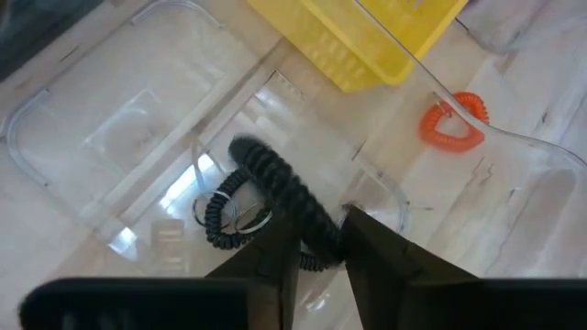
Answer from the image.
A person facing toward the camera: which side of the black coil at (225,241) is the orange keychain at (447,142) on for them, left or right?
left
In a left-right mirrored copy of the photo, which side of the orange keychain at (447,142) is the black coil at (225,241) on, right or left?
right
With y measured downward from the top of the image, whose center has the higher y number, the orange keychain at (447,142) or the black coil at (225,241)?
the black coil
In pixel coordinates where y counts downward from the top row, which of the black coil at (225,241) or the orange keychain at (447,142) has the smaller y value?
the orange keychain
